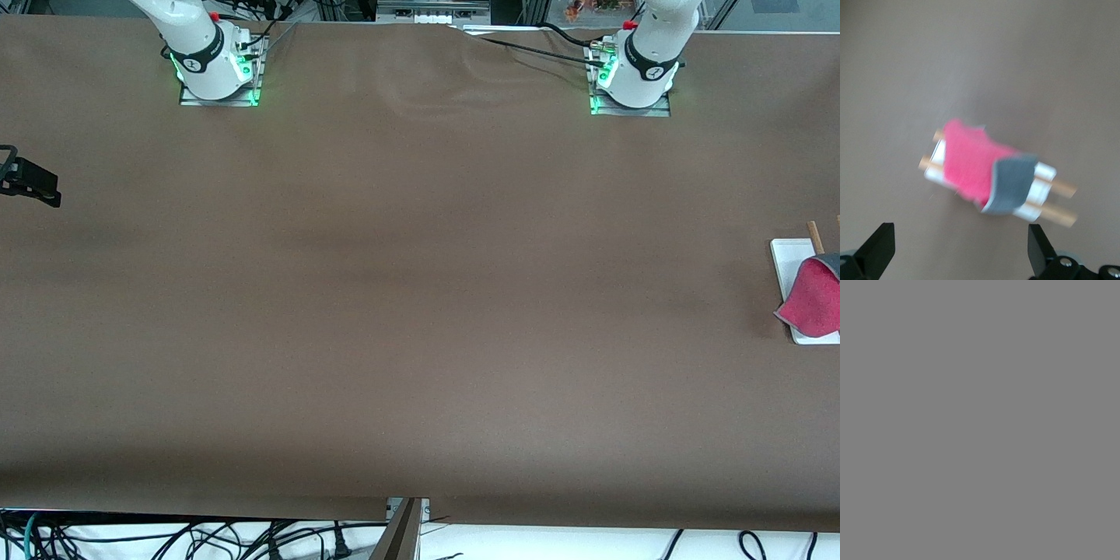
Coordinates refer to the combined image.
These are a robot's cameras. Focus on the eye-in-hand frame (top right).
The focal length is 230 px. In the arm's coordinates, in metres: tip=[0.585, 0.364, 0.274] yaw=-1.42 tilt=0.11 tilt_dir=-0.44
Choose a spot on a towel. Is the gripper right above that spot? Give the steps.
Towel: pixel (970, 160)
Spot straight below the gripper: (963, 188)
Offset right in the image ≈ 0.010 m
Offset up in the image ≈ 0.038 m
Image right, in the arm's axes = (cos(yaw), sin(yaw)) = (cos(-1.42), sin(-1.42)) = (0.150, -0.989)
Image up, in the arm's axes = (-sin(yaw), cos(yaw)) = (0.989, 0.150)
Move = offset right × image right + offset up × image up = 0.010 × (0.150, -0.989) + 0.038 × (0.989, 0.150) = (0.039, -0.004) m
Goal = tip + move = (0.585, 0.364) + (0.039, -0.004) = (0.624, 0.360) m
Distance to move = √(0.039² + (-0.004)²) = 0.039 m
Lined up (within 0.02 m)? 0.039 ≥ 0.02, so no
